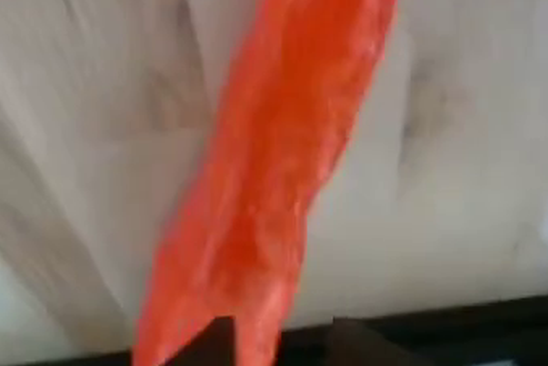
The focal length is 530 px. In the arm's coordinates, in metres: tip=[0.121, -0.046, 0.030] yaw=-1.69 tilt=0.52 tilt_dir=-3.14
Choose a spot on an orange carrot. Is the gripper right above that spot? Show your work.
Orange carrot: pixel (278, 151)
Going straight down, the gripper lands at: (276, 300)
Gap right in the picture: about 0.001 m
Gap up in the picture: about 0.029 m
Picture right, in the arm's axes = (cos(yaw), sin(yaw)) = (cos(-1.69), sin(-1.69)) = (-0.119, -0.993)
Picture up, in the arm's axes = (-sin(yaw), cos(yaw)) = (0.993, -0.119)
Move = gap right * picture right + gap up * picture up = 0.001 * (-0.119, -0.993) + 0.029 * (0.993, -0.119) = (0.029, -0.004) m
New position = tip + move = (0.121, -0.046) + (0.029, -0.004) = (0.150, -0.050) m
Distance to move = sqrt(0.029^2 + (-0.004)^2) = 0.029 m
Lined up (within 0.02 m)? 0.029 >= 0.02, so no
